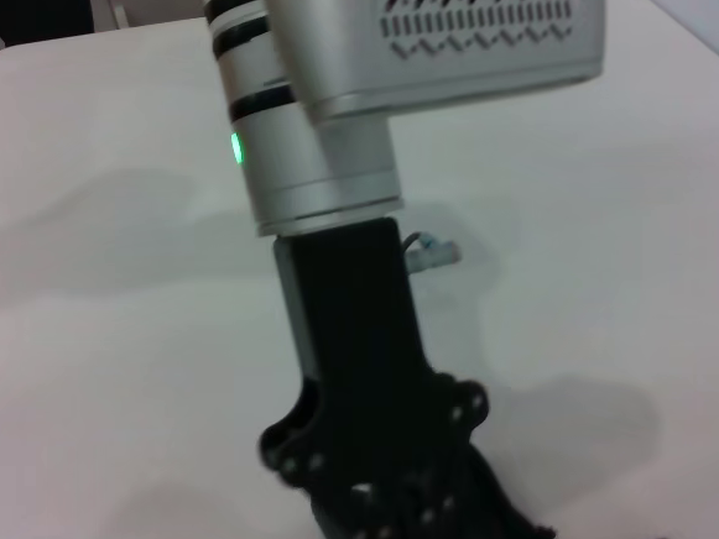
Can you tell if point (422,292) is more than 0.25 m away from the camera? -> yes
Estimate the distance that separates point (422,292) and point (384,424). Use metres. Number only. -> 0.193
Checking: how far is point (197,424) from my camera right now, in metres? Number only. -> 0.378
